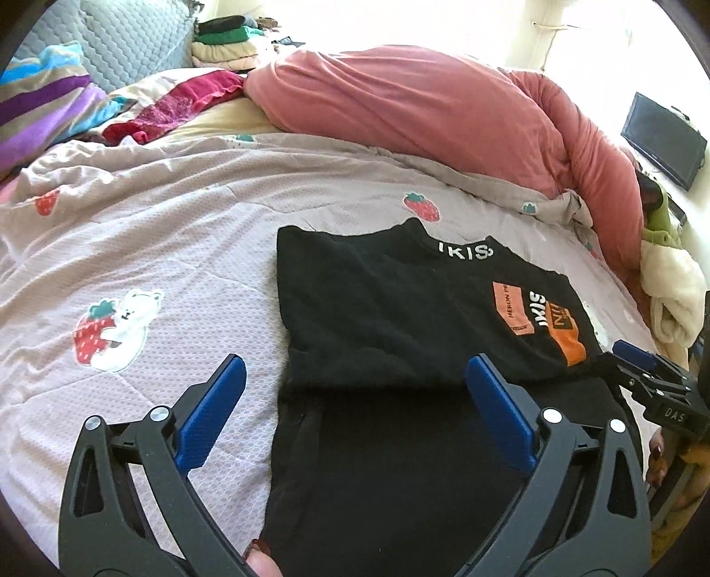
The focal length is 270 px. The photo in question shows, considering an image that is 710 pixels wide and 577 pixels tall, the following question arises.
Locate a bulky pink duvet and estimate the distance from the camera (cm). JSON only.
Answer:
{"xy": [422, 107], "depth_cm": 40.4}

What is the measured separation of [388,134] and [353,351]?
16.77 inches

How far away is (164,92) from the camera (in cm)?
47.6

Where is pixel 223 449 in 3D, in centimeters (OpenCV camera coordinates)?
(-7.7, 9.8, 12.6)

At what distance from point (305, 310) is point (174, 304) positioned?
0.115 metres

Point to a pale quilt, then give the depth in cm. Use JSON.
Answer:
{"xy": [155, 249], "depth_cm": 22.9}

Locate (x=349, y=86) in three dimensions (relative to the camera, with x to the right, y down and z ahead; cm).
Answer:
(-0.9, -35.5, 40.0)

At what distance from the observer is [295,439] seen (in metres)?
0.134

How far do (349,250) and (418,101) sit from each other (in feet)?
1.146

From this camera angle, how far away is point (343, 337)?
0.189 m

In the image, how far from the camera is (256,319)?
0.662 feet

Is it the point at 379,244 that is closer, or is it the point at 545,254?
the point at 379,244

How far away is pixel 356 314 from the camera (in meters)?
0.208

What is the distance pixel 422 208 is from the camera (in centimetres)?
39.7

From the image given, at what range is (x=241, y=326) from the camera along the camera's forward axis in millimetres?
194

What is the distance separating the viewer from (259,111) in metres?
0.568

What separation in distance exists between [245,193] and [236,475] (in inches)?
11.96

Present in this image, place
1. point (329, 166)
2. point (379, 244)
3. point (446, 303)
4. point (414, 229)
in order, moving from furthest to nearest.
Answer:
point (329, 166), point (414, 229), point (379, 244), point (446, 303)
